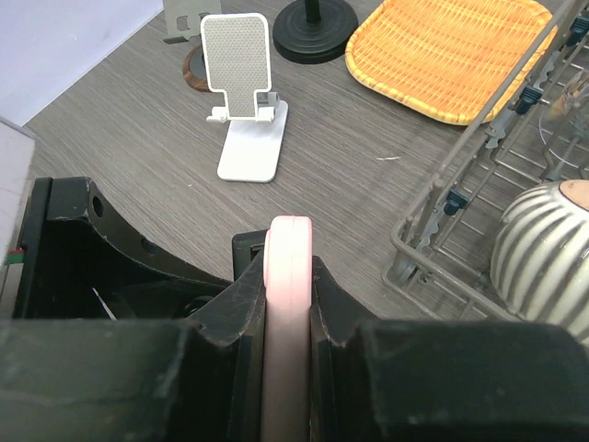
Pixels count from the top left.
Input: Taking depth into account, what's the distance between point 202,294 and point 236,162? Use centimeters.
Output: 24.8 cm
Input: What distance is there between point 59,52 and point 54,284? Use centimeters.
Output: 57.1 cm
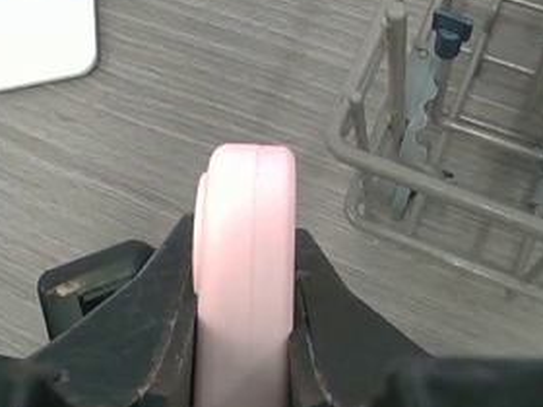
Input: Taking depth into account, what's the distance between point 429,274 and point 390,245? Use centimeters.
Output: 2.1 cm
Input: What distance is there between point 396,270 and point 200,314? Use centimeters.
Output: 24.3 cm
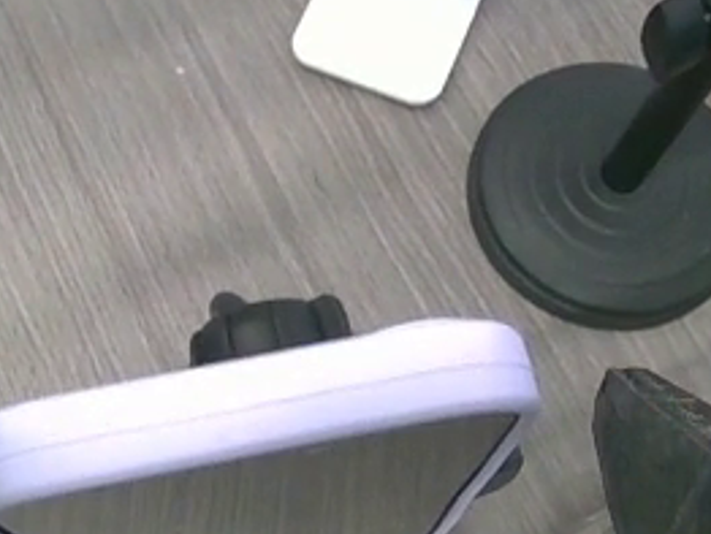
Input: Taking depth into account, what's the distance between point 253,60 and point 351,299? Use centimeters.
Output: 11.2 cm
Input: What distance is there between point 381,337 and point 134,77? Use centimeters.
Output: 33.6 cm
